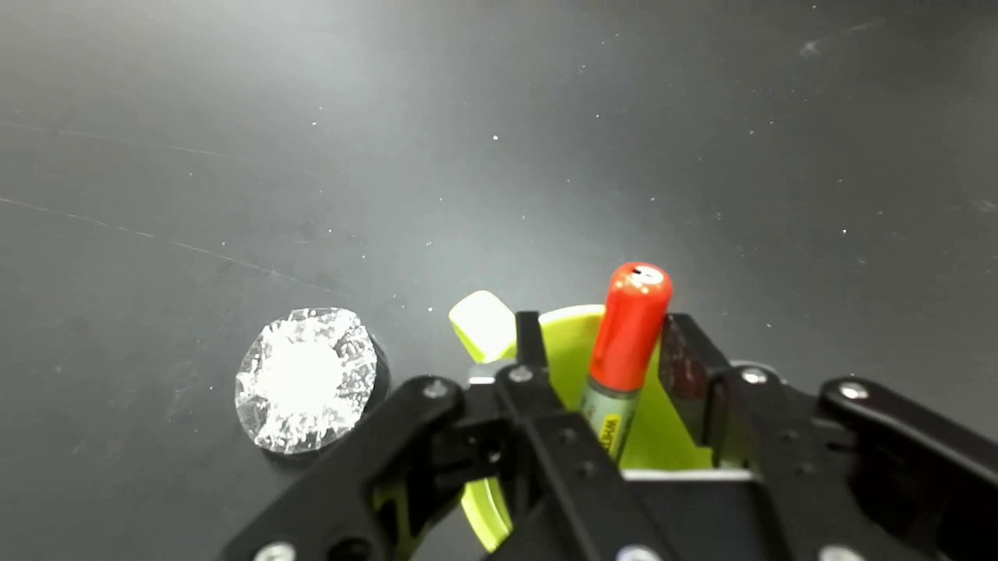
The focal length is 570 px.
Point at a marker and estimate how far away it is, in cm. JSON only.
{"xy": [639, 293], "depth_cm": 16.1}
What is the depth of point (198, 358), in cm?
30.6
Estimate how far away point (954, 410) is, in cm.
24.5
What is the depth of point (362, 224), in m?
0.329
